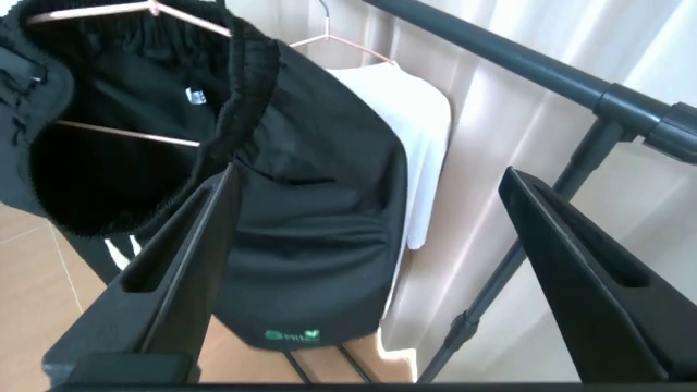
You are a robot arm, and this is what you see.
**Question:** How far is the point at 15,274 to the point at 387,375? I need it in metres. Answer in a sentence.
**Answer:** That's roughly 1.43 metres.

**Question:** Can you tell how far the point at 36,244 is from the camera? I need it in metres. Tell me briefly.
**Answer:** Depth: 1.40 metres.

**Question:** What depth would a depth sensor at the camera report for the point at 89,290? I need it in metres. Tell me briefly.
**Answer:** About 1.30 metres.

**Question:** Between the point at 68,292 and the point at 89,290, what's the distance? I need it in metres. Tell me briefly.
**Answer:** 0.07 metres or so.

